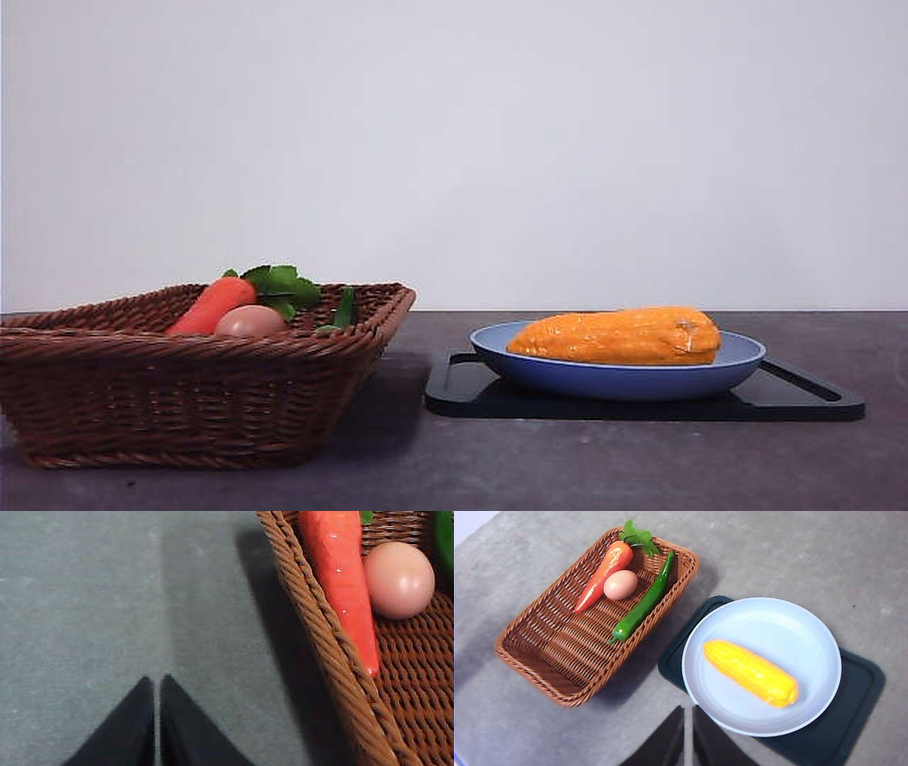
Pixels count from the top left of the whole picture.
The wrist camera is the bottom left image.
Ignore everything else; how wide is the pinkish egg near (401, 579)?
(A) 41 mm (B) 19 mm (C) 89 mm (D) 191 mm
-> (A) 41 mm
